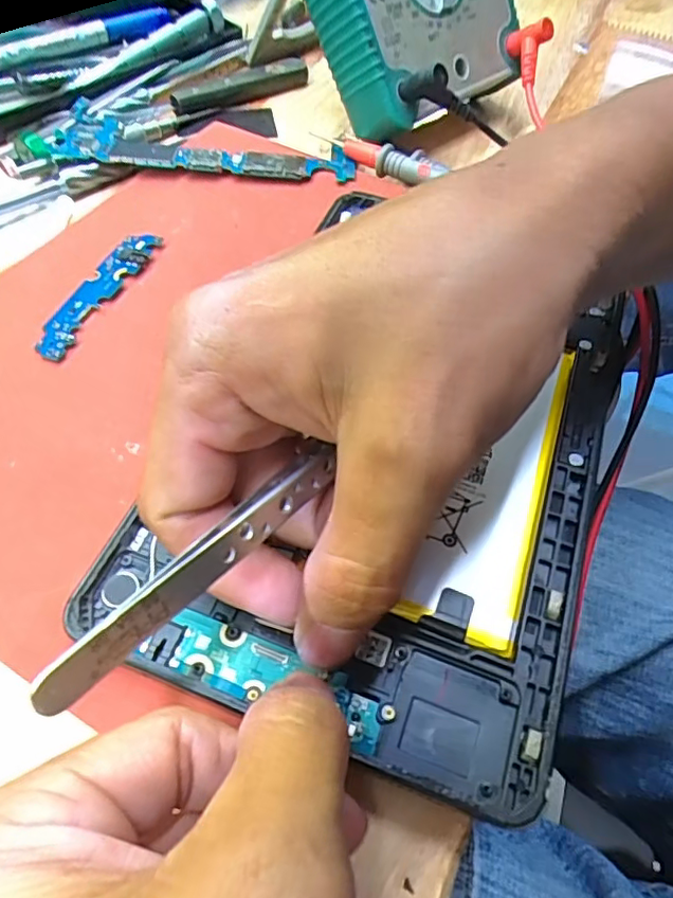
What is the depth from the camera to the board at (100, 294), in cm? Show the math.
Edges: (151, 234), (40, 356)
Real size parallel to the image plane ≈ 6.3 cm
Apparent size = √((151 − 40)² + (356 − 234)²) = 165 px
Focal length ≈ 590 px
Distance from the camera = focal length × real size / apparent size = 590 × 6.3 / 165 = 22.5 cm
